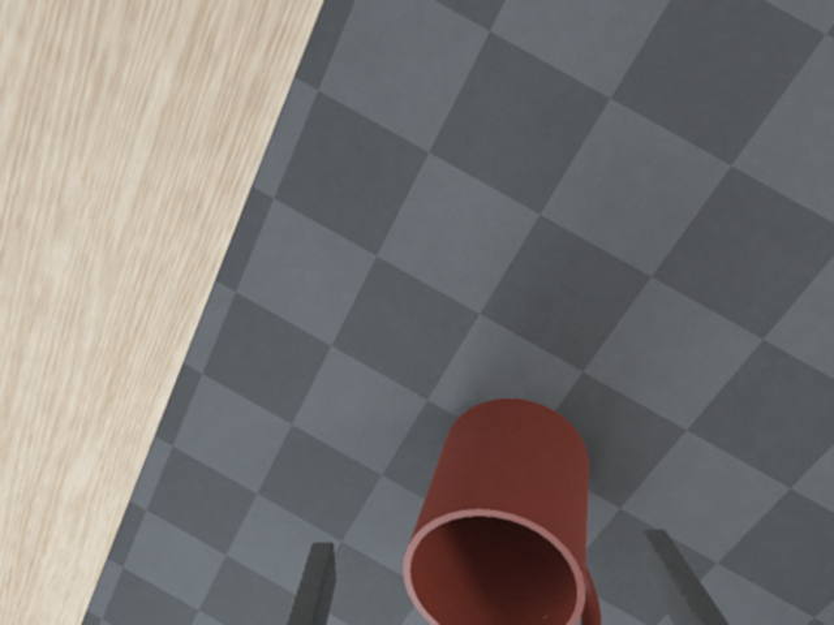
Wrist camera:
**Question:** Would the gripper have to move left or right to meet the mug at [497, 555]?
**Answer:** Right

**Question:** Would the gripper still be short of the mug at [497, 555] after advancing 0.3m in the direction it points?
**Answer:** No

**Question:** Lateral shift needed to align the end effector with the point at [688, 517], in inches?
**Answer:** Right 4.7in

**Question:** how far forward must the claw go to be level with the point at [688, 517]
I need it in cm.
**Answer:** 19.6cm

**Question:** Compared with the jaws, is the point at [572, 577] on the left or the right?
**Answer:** Right

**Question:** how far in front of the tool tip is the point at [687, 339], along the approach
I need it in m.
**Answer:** 0.177m

